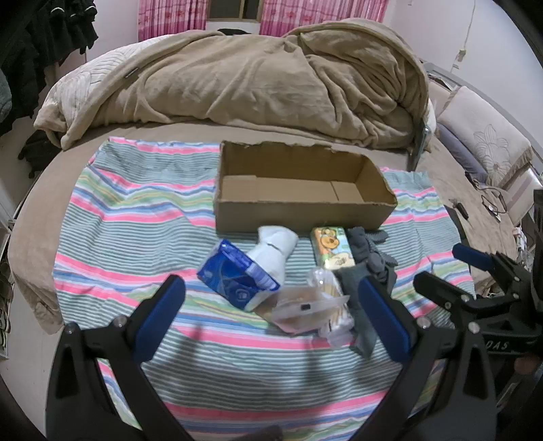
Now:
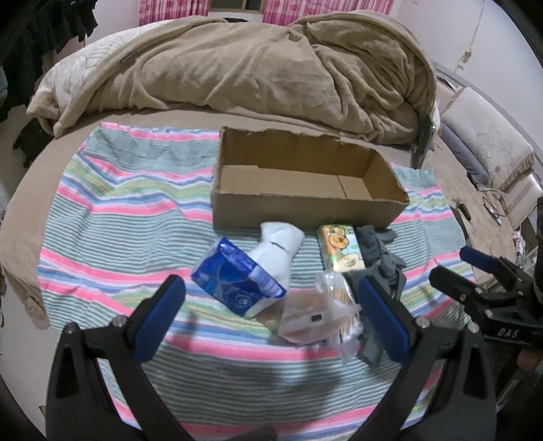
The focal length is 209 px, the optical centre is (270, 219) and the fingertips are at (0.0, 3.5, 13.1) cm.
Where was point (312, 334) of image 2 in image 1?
[303, 323]
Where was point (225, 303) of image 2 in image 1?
[227, 298]
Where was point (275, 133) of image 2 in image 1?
[271, 145]
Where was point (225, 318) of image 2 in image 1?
[227, 311]
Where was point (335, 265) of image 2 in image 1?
[326, 263]
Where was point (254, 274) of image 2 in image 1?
[251, 270]
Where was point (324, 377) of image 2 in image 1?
[318, 365]
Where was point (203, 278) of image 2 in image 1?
[207, 276]
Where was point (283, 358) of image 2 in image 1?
[279, 347]
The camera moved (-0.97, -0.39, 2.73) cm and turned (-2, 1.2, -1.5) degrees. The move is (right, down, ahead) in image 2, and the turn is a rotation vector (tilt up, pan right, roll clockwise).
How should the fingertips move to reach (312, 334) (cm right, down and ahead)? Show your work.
Same point in image 1: (303, 323)
Lens distortion: too large to triangulate
Estimated depth ≈ 14.6 cm
Right of the camera ≈ 3.4 cm
Down from the camera ≈ 9.2 cm
From the fingertips = (right, down, depth) - fingertips = (3.4, 9.2, 14.6) - (0.0, 3.5, 13.1) = (3.4, 5.7, 1.5) cm
Would closing now pinch that exact spot? no
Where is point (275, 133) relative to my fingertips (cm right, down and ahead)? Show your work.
Same point in image 1: (271, 145)
Lens distortion: small
Without the rotation = (271, 145) rotated by (2, -1.2, 1.5) degrees = (269, 137)
Shift in x = 269 - 275 = -6 px, too small to triangulate
Estimated depth ≈ 27.6 cm
Right of the camera ≈ 0.8 cm
Down from the camera ≈ -12.1 cm
From the fingertips = (right, down, depth) - fingertips = (0.8, -12.1, 27.6) - (0.0, 3.5, 13.1) = (0.8, -15.6, 14.5) cm
Would closing now pinch that exact spot? no
